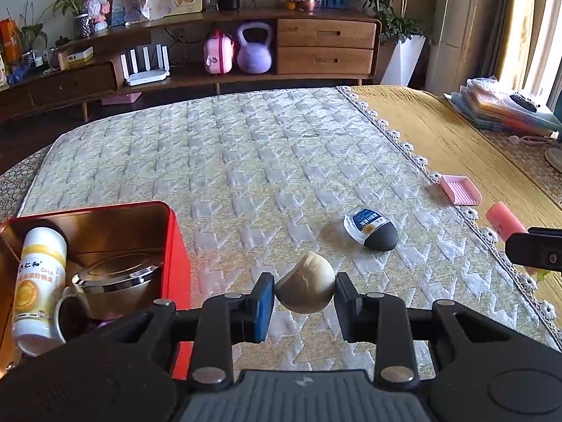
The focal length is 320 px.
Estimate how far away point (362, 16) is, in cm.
143.3
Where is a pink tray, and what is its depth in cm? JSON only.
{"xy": [458, 187], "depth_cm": 35.2}
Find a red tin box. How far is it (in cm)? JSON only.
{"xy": [98, 234], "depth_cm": 23.6}
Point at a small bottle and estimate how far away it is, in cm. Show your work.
Pixel: (370, 228)
Opposite edges: (345, 216), (397, 242)
Size in pixels = √((397 - 345)² + (242 - 216)²) = 58 px
True size ≈ 5.3 cm
Depth = focal length · true size / size in pixels = 320 · 5.3 / 58 = 29.2 cm
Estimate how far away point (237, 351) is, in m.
0.205
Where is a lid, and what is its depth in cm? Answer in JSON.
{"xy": [119, 276], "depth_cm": 17.5}
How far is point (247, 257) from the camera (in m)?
0.271
